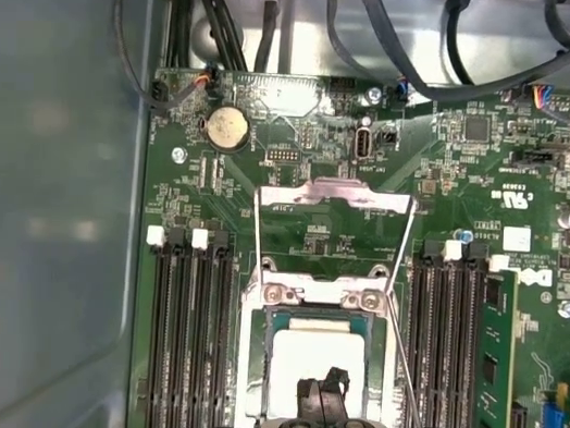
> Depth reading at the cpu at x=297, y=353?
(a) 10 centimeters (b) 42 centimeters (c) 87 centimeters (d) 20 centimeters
d
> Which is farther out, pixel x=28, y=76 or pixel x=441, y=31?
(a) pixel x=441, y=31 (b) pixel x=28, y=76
a
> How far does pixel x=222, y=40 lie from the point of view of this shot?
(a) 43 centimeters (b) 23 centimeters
b
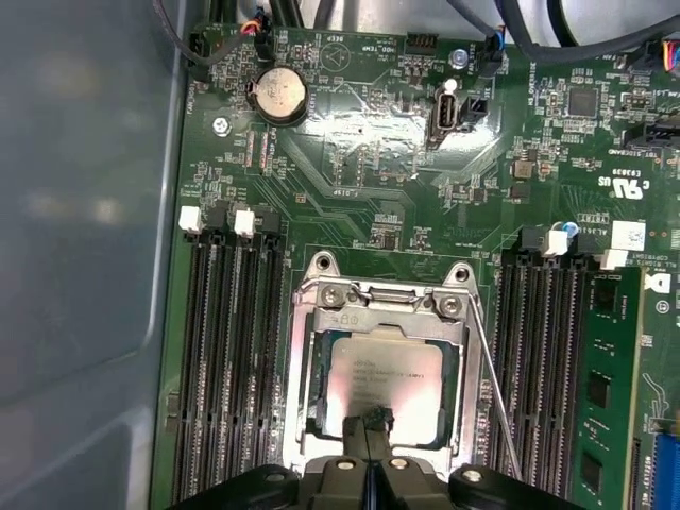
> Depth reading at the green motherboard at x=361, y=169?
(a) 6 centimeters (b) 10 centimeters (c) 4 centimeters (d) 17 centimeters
d
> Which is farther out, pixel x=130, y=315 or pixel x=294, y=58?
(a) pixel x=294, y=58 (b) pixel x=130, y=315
a
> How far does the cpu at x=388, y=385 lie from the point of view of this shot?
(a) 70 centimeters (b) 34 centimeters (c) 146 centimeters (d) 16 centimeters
d
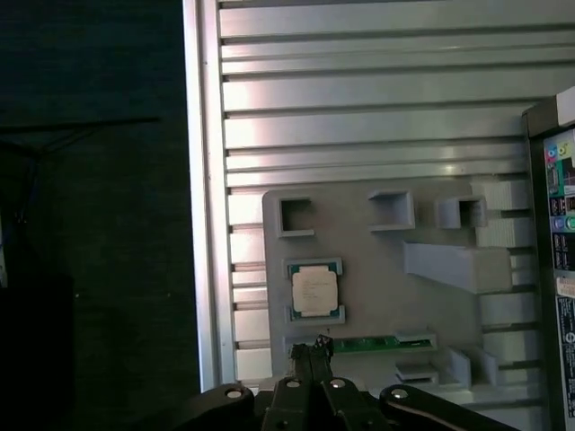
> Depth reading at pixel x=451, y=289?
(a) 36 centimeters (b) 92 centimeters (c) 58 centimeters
a
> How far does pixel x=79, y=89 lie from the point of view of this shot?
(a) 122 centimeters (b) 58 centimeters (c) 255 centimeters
a
